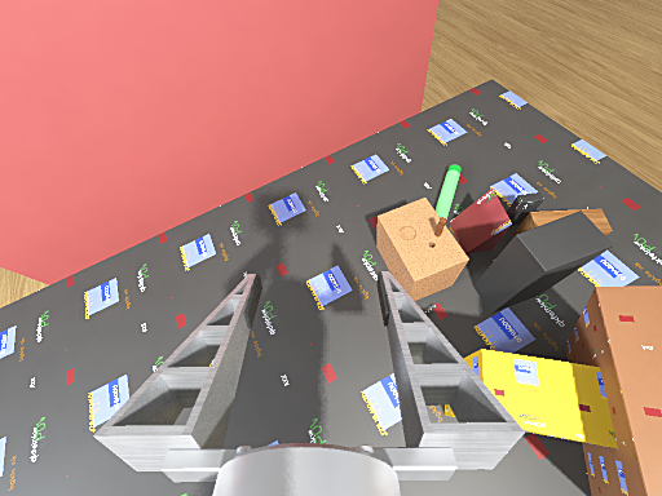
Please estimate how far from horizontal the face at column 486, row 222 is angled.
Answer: 58°.
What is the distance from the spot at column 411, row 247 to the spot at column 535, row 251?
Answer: 11.1 centimeters.
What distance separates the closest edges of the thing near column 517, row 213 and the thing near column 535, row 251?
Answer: 6.4 centimeters.
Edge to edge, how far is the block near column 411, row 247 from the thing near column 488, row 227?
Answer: 3.6 centimeters.
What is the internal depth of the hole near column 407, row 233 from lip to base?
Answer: 0.3 centimeters.
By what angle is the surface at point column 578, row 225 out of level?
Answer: 0°.
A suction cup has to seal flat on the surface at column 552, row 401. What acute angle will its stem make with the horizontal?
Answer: 90°.
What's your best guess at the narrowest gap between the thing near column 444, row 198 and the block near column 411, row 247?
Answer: 1.2 centimeters.
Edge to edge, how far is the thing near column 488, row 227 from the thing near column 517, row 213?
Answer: 2.8 centimeters.
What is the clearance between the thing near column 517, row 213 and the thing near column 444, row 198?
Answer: 6.9 centimeters.
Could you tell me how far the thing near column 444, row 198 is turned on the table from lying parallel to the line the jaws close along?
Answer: 66°.
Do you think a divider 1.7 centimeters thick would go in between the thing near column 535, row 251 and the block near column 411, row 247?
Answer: Yes.
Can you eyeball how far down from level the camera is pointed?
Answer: 61°.
